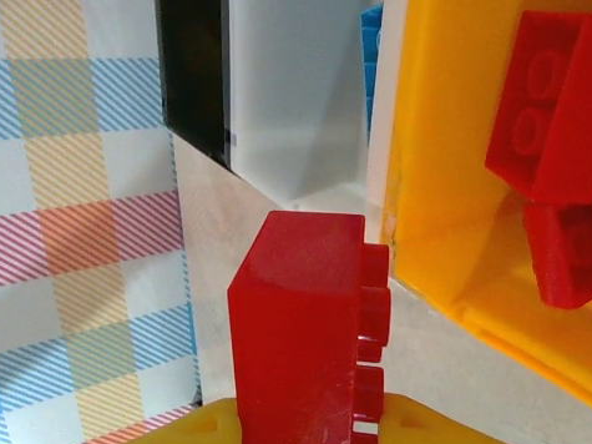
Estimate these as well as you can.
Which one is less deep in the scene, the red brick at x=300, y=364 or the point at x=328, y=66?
red brick at x=300, y=364

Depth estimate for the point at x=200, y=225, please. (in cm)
57.8

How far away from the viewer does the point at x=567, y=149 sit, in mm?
133

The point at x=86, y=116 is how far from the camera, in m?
0.608

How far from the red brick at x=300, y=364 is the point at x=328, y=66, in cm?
21.3

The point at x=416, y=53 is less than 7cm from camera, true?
no

